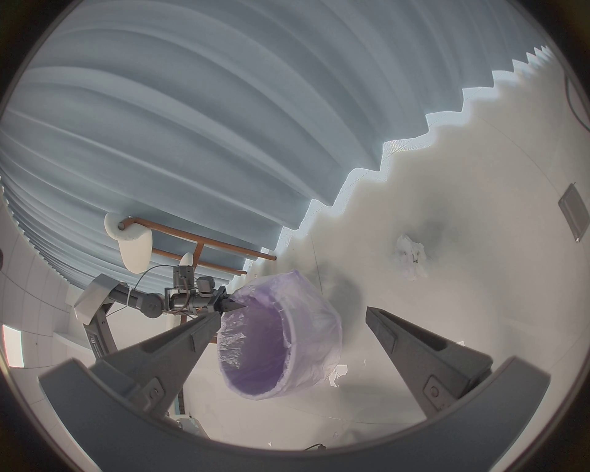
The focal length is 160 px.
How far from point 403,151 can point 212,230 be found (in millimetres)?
853

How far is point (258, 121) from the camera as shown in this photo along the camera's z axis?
1.224 feet

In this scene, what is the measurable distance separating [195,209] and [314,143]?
524 millimetres

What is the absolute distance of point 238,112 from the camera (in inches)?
13.27

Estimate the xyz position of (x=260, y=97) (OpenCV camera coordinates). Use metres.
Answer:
(-0.091, -0.382, 0.345)

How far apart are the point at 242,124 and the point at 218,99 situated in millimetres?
93

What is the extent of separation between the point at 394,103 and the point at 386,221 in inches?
14.47

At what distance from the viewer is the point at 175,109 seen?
0.259 m

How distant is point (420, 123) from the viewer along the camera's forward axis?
35.1 cm

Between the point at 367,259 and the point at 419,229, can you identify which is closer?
the point at 419,229

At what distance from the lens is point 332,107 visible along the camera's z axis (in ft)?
1.054

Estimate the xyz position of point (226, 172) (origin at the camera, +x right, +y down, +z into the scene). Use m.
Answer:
(-0.231, -0.221, 0.500)

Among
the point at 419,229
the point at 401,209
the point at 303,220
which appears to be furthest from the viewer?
the point at 303,220

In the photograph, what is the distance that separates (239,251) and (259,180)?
366mm

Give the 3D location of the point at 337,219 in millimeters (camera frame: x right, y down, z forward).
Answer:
(176, -69, 626)

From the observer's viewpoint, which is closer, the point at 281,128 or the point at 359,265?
the point at 281,128

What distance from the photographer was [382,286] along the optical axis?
40.4cm

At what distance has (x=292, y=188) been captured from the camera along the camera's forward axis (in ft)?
2.160

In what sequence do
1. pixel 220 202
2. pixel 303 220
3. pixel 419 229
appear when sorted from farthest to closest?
pixel 303 220 > pixel 220 202 > pixel 419 229

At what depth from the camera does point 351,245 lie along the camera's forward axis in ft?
1.760

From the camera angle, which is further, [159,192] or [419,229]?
[159,192]

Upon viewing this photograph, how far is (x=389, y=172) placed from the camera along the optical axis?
1.642ft

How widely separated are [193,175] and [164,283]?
1.240m
